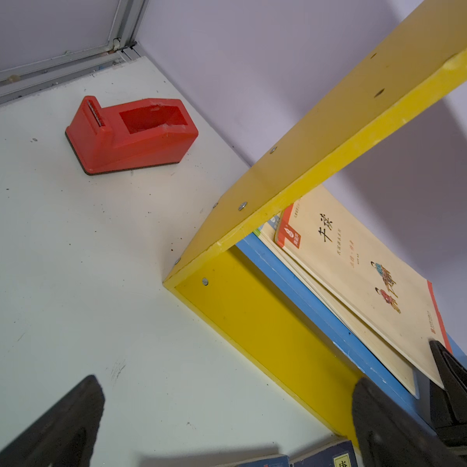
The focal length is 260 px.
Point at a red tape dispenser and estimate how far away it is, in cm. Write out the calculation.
Position in the image: (141, 133)
Edges: (67, 138), (191, 121)
Apparent size = √((191 - 67)² + (138 - 121)²) = 125 px
Real size ≈ 15.7 cm
Depth = focal length · real size / apparent size = 260 · 15.7 / 125 = 32.7 cm
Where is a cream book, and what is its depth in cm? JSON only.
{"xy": [330, 244], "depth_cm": 30.1}
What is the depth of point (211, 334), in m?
0.337
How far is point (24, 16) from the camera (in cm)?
31.4
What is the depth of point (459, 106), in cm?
40.8
